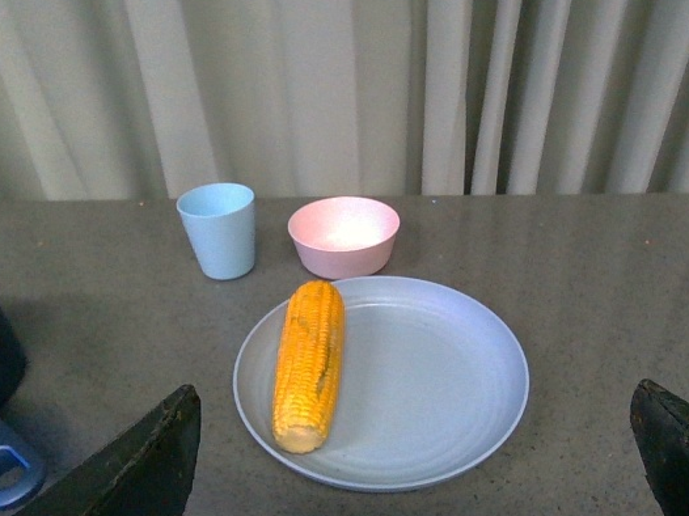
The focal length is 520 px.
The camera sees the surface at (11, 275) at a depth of 579 mm.
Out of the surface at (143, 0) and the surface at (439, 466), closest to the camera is the surface at (439, 466).
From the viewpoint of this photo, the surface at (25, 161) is 739 mm away.
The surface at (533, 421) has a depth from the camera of 375 mm.
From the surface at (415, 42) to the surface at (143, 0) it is 309 mm.
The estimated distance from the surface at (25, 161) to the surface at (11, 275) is 233 mm.
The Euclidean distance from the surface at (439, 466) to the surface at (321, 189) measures 459 mm.
